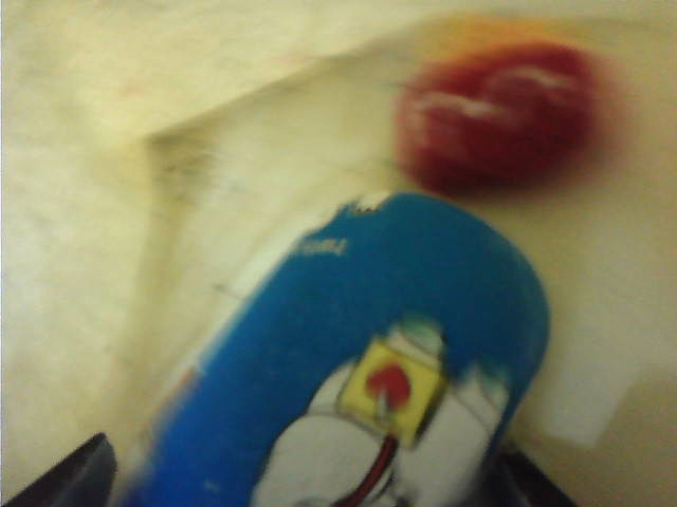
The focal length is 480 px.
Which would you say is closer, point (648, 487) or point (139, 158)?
point (648, 487)

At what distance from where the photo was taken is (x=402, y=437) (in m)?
0.077

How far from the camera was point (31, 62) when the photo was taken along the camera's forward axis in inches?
8.54

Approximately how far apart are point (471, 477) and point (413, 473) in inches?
0.44

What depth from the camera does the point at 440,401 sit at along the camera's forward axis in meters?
0.079

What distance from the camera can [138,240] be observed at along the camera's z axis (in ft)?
0.546

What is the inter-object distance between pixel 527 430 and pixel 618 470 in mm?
18

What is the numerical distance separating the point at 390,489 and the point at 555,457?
0.041 metres

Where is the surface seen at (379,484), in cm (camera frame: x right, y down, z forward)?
(0.6, 3.7, 7.7)

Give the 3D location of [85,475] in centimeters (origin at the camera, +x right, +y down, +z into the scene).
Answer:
(-4.3, 3.7, 8.0)

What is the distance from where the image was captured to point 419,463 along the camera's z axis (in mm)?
78

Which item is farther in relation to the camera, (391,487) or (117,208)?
(117,208)

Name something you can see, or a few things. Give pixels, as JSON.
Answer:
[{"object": "glasses case", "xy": [401, 306]}, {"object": "canvas bag", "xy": [270, 158]}]

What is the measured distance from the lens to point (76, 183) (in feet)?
0.613

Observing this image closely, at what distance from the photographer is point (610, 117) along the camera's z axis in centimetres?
11.8

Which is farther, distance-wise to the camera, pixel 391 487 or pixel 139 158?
pixel 139 158

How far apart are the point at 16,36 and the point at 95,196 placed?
11.0cm

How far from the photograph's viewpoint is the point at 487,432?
3.19 inches
